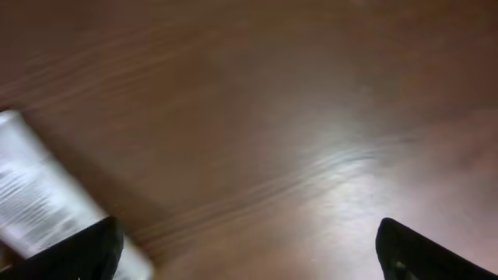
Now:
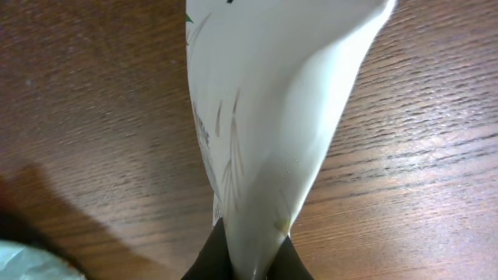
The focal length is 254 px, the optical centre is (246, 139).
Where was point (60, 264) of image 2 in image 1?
out of view
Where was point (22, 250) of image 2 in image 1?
out of view
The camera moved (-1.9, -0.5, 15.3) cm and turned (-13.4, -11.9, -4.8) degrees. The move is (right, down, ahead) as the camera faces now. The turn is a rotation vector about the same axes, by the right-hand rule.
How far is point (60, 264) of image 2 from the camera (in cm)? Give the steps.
Same point in image 1: out of view, so can't triangulate
Estimated depth: about 15.5 cm
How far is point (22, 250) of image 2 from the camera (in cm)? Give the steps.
Same point in image 1: out of view, so can't triangulate
Estimated depth: about 13.6 cm
